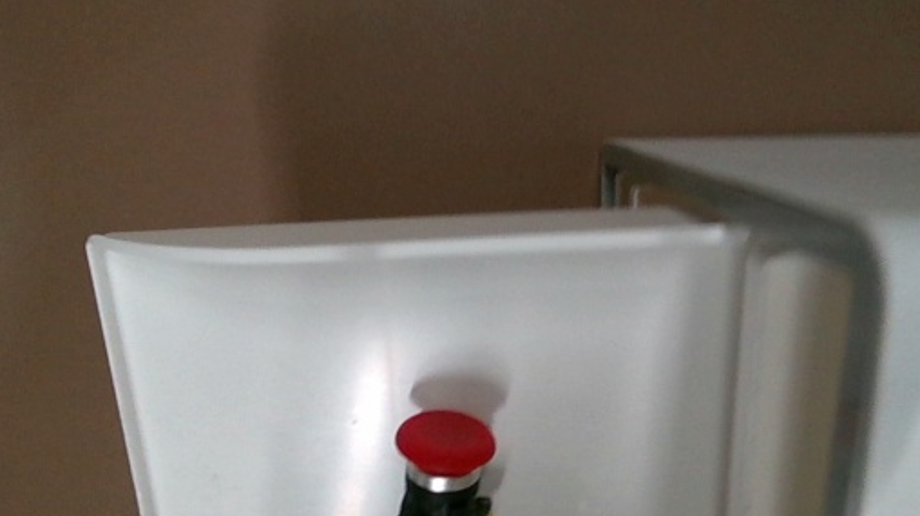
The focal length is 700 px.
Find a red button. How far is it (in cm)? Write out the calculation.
Position in the image: (448, 444)
Endpoints: (397, 444), (495, 444)
Apparent span = 495 - 397 = 98 px
Real span ≈ 3.8 cm
Depth = focal length × real span / apparent span = 700 × 3.8 / 98 = 27.1 cm
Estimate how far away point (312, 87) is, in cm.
39.9
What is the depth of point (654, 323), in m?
0.272
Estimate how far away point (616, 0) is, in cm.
38.7
